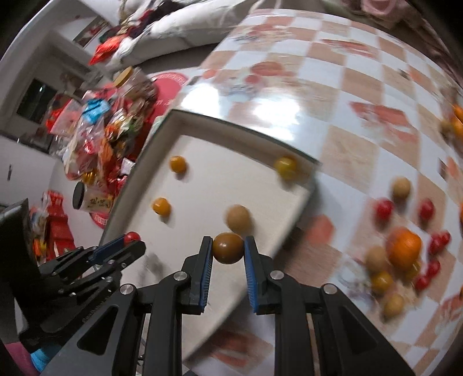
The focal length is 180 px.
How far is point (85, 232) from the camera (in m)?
1.389
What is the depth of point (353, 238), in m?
0.139
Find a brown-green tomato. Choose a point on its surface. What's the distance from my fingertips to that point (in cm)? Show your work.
Where the fingertips would meet: pixel (228, 246), depth ≈ 12.9 cm
Brown-green tomato: pixel (228, 247), depth ≈ 10.9 cm
Ahead = object depth - fingertip depth = 10.9 - 12.9 = -2.0 cm
Right of the fingertips ≈ -0.1 cm
Down from the fingertips ≈ -0.5 cm
Straight-line distance = sqrt(ahead^2 + right^2 + down^2) = sqrt((-2.0)^2 + (-0.1)^2 + (-0.5)^2) = 2.1 cm
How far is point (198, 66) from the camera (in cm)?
111.9
